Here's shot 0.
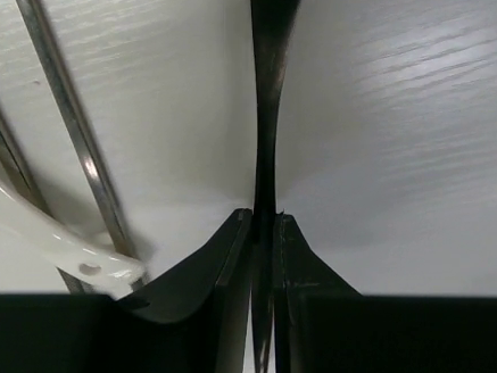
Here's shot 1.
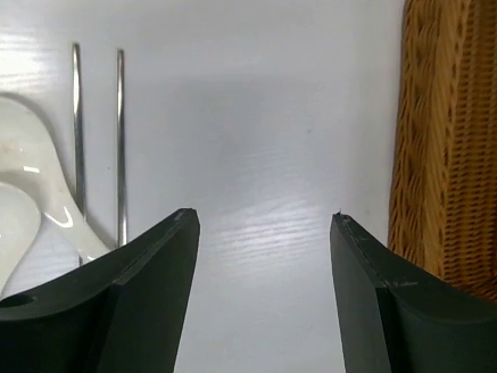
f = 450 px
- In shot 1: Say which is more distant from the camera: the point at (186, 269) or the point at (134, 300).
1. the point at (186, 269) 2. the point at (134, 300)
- 1.
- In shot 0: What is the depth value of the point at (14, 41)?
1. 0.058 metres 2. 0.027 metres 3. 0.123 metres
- 3.
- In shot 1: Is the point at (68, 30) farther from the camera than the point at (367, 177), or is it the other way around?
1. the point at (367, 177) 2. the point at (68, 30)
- 1.
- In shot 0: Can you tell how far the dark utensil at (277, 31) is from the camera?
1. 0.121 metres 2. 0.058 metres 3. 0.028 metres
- 1.
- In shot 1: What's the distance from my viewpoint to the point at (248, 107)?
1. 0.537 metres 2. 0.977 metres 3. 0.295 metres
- 3.
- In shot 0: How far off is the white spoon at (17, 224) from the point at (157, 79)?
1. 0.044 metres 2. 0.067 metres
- 2.
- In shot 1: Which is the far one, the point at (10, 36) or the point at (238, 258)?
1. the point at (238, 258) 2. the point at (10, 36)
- 1.
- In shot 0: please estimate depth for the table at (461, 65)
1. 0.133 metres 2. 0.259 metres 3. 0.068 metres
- 1.
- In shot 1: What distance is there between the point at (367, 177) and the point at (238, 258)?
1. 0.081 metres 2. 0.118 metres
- 2.
